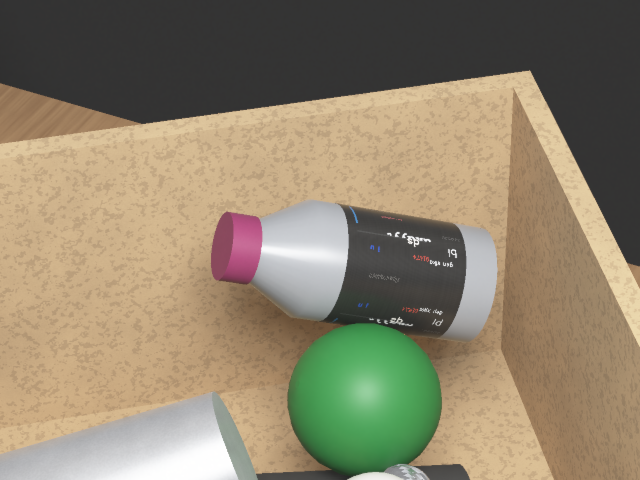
how far away is the ball located at (364, 399) from the camera in this shot
a: 33 inches b: 6 inches c: 11 inches d: 19 inches
a
If you stretched a string from pixel (263, 398) straight to the ball located at (364, 399), how long would it be?
a: 8 inches b: 15 inches
a
how far away is the bottle located at (363, 267) from the camera in this shot
a: 59 inches b: 178 inches c: 34 inches d: 102 inches
c
Could you estimate how far pixel (460, 283) is from the camera?
a: 84 inches b: 54 inches c: 34 inches
c
Pick the farther one: pixel (631, 16) or pixel (48, 132).
a: pixel (48, 132) b: pixel (631, 16)
b
Camera distance of pixel (251, 260)?
a: 74 inches b: 354 inches c: 34 inches d: 161 inches
c
i need the depth for pixel (484, 156)
a: 21 inches b: 38 inches c: 11 inches d: 6 inches
b
Work out how far pixel (469, 140) is from the camera's viewpoint.
a: 77 inches b: 18 inches c: 37 inches d: 157 inches
c
